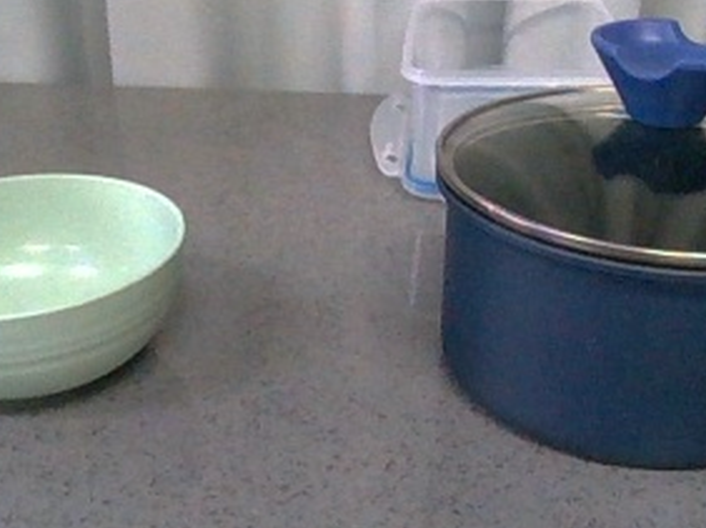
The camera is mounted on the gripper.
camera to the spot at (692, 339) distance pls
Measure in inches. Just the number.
13.0
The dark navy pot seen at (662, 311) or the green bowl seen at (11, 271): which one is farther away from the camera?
green bowl
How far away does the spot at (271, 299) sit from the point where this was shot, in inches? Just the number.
18.8
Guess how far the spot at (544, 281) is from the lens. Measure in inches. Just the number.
13.4
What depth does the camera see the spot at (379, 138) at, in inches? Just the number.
26.3
